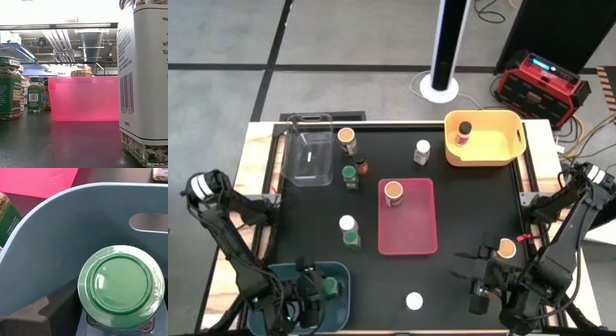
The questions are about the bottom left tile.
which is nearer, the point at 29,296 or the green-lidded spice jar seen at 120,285 The green-lidded spice jar seen at 120,285, it seems.
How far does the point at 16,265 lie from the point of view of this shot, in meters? Approximately 0.100 m.
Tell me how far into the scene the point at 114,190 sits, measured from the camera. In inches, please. Roughly 4.0 in from the viewpoint.
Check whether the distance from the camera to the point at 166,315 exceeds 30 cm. no
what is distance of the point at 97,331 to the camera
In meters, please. Around 0.172 m.
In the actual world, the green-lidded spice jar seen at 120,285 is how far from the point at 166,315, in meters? 0.124 m or so.
